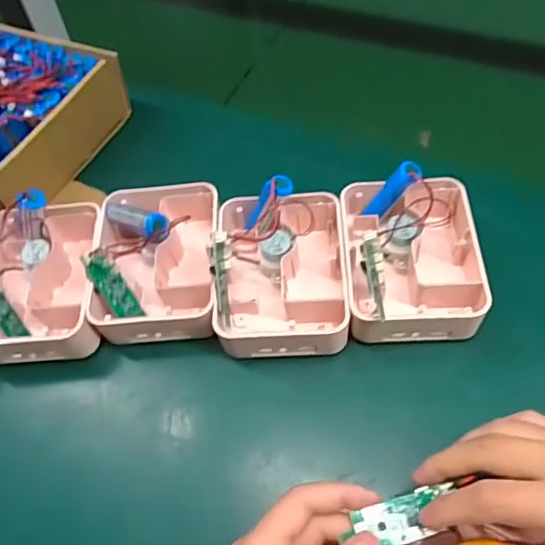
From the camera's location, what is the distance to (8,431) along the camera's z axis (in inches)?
16.29

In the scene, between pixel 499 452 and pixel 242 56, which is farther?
pixel 242 56

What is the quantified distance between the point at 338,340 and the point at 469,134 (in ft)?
1.174

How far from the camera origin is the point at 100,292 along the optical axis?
41.7 cm

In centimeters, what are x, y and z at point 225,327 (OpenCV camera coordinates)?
(-3.4, 4.0, 39.6)

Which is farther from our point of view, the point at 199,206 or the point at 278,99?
the point at 278,99

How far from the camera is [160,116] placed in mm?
579

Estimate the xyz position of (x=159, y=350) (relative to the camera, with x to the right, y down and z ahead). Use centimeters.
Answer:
(-9.0, 6.2, 43.1)

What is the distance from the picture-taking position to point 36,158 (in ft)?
1.582

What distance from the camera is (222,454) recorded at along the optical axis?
404 millimetres

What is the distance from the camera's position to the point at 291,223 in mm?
449

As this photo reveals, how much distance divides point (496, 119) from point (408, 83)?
112 millimetres

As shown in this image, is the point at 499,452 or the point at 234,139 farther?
the point at 234,139

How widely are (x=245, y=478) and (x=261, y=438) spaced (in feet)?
0.101

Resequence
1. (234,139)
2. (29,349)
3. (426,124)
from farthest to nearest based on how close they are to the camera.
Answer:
(426,124) > (234,139) > (29,349)

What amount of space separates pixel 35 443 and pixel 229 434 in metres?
0.146

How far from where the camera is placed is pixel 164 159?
1.890ft

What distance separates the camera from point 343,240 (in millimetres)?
422

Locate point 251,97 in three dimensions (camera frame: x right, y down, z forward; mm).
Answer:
(-26, -219, 681)

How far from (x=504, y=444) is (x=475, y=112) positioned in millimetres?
448

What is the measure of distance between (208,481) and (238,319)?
0.121 m

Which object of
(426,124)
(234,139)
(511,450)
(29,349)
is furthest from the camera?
(426,124)

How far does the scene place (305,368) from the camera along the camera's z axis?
16.56 inches
